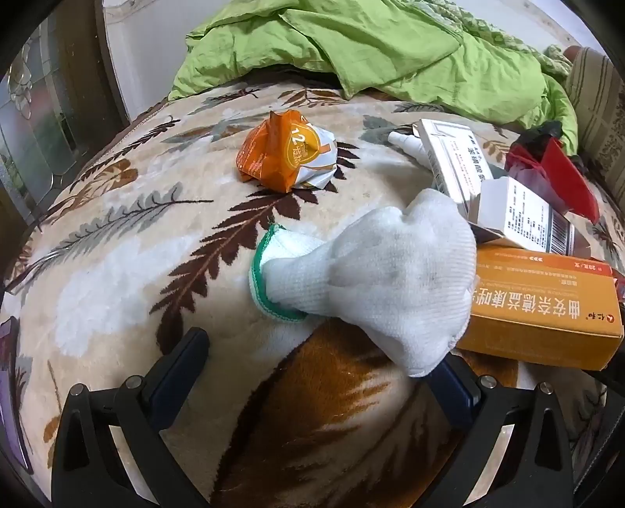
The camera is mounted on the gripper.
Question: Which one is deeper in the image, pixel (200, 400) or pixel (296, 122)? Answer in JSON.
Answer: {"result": "pixel (296, 122)"}

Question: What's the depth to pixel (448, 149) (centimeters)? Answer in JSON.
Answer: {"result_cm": 12}

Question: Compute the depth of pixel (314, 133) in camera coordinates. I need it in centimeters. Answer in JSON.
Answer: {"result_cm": 14}

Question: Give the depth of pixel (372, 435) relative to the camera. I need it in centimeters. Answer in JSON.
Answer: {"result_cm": 7}

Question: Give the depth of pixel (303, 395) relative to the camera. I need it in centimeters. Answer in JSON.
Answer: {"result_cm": 8}

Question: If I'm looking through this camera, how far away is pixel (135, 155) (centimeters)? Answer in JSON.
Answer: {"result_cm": 25}

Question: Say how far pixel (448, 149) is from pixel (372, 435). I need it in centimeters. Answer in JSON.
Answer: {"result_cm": 16}

